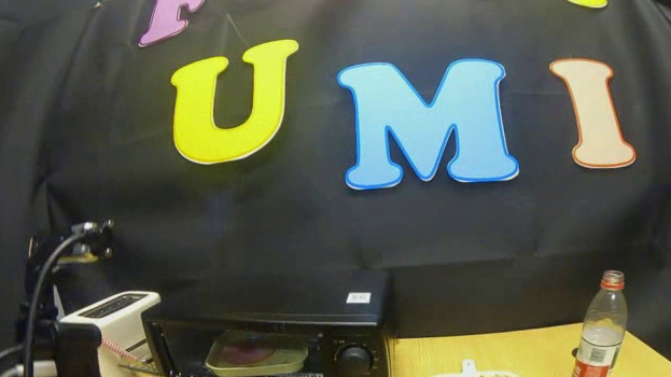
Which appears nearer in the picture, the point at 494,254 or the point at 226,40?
the point at 494,254

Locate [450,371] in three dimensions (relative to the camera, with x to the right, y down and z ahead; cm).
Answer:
(19.0, 33.9, 47.2)

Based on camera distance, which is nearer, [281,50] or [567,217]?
[567,217]

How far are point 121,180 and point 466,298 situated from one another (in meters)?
0.91

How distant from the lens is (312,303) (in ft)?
1.38

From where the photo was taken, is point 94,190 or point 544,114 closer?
point 544,114

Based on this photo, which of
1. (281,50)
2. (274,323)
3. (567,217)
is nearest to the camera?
(274,323)

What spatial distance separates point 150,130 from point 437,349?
2.913ft

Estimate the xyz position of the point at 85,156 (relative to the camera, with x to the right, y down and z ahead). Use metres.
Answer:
(-0.755, -0.153, 0.843)

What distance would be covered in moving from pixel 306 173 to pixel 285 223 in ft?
0.40

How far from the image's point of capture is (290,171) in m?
0.71

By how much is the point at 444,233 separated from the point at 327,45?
52.6 cm

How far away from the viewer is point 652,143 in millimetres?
557

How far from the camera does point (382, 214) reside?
0.66 metres

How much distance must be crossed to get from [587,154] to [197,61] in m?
0.94

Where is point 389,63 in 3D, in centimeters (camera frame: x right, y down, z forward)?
(10.6, -30.9, 69.0)

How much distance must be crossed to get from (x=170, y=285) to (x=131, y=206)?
0.26 meters

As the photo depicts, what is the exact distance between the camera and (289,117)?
71.9 centimetres

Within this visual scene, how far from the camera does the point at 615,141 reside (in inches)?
22.79

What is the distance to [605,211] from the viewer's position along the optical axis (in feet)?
1.87

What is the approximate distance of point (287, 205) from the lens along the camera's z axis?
70.4cm

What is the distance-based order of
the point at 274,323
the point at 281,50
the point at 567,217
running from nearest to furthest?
the point at 274,323 < the point at 567,217 < the point at 281,50

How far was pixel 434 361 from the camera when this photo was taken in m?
0.52
